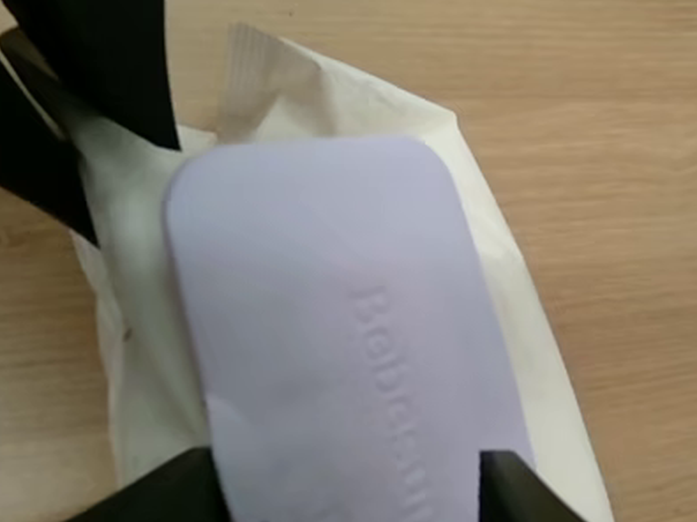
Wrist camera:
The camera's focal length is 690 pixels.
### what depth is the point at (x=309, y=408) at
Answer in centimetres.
~12.8 centimetres

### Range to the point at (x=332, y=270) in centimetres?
~13.6 centimetres

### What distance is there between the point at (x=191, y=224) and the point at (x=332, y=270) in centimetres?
~2.8 centimetres

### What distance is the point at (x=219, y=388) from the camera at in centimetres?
~12.7 centimetres

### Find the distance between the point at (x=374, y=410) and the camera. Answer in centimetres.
~13.2 centimetres

